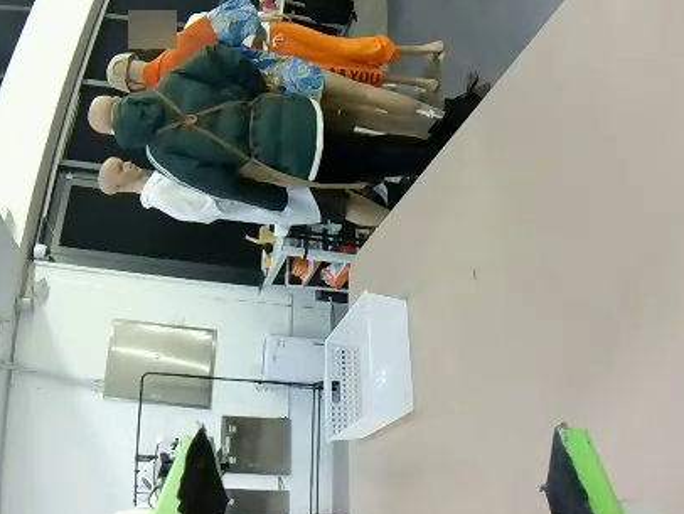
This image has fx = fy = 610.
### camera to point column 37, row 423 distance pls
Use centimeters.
The depth is 373.5 cm.

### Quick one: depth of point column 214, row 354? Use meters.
I'd estimate 4.319 m.

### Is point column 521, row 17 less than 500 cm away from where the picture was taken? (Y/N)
Y

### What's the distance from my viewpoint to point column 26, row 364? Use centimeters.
It's 387.0 cm away.

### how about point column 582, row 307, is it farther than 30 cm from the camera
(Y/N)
Y

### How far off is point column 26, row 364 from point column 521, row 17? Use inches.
Close to 149.0 in.

